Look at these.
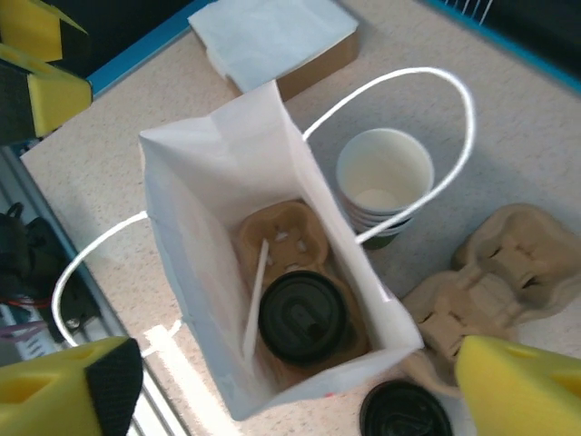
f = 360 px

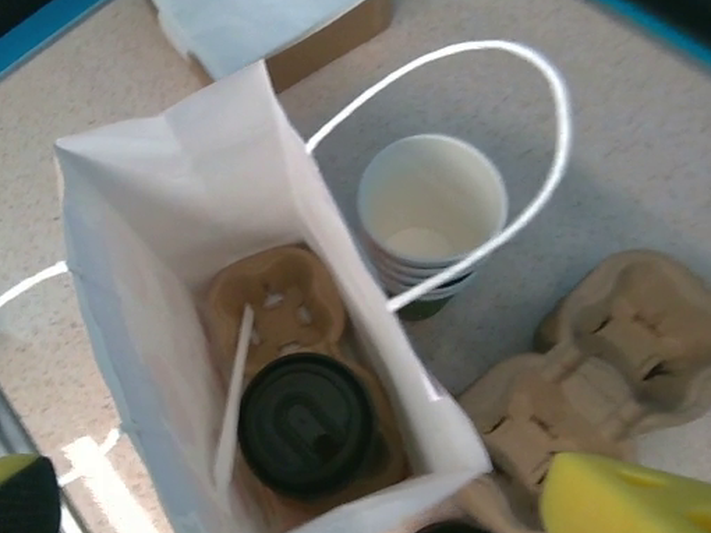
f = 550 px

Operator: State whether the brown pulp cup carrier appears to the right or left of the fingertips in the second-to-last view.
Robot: Right
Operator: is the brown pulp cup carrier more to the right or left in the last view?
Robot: Right
